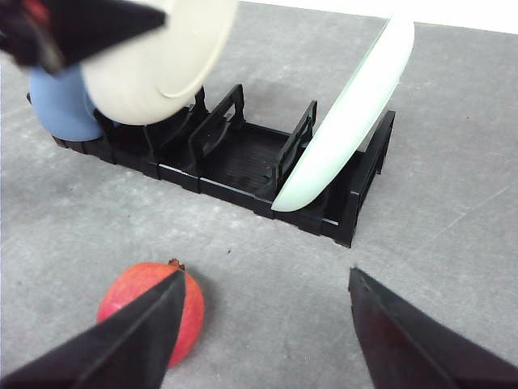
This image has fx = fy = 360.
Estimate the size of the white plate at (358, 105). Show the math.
Physical size ≈ 16.3 cm
Edge pixels: (291, 211), (412, 23)
Apparent size = √((412 − 291)² + (211 − 23)²) = 224 px
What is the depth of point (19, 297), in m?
0.35
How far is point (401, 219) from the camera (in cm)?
37.1
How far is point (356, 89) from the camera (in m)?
0.23
